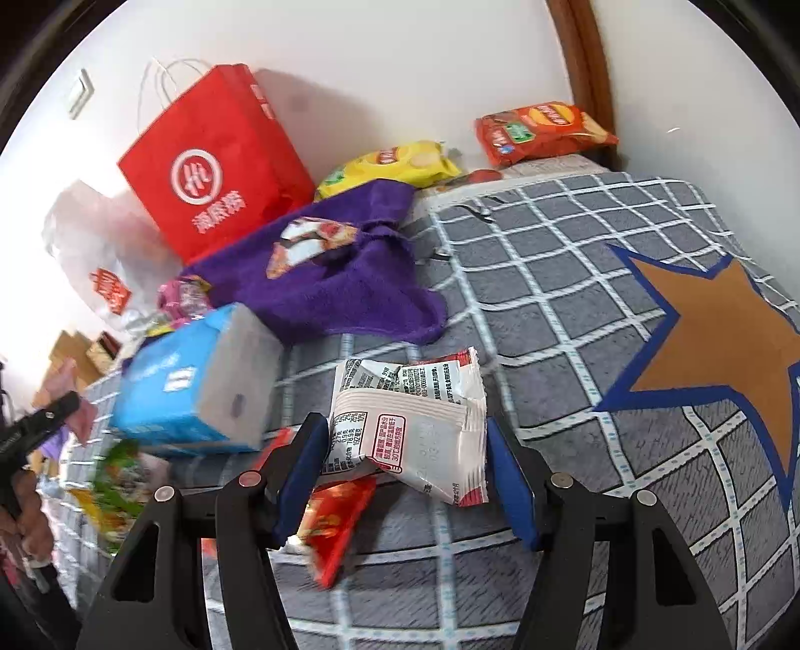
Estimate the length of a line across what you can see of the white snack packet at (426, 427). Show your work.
True size ≈ 5.7 cm
Opposite edges: (330, 429), (486, 426)
Size in pixels = √((486 − 330)² + (429 − 426)²) = 156 px
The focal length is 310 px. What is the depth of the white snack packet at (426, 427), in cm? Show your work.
Distance = focal length × true size / size in pixels = 310 × 5.7 / 156 = 11.3 cm
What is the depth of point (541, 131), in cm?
30.8
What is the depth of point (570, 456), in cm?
10.4
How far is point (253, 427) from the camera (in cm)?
16.3
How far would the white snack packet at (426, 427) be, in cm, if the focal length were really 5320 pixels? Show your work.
Distance = focal length × true size / size in pixels = 5320 × 5.7 / 156 = 194.4 cm
